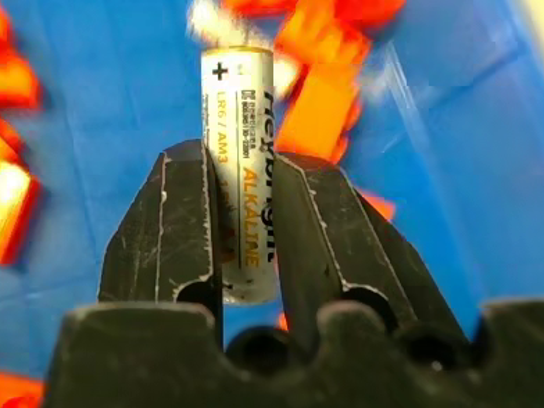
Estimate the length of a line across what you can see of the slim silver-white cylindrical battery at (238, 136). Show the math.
Actual span ≈ 4.8 cm
Edges: (236, 47), (242, 302)
Span in pixels = √((242 − 236)² + (302 − 47)²) = 255 px
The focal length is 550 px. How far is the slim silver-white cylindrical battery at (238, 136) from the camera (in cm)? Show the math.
Distance = focal length × actual span / span in pixels = 550 × 4.8 / 255 = 10.4 cm
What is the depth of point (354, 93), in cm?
20.3
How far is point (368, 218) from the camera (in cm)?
7.5
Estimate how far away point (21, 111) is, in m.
0.196
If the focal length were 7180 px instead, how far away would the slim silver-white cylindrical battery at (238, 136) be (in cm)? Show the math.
Distance = focal length × actual span / span in pixels = 7180 × 4.8 / 255 = 135.2 cm
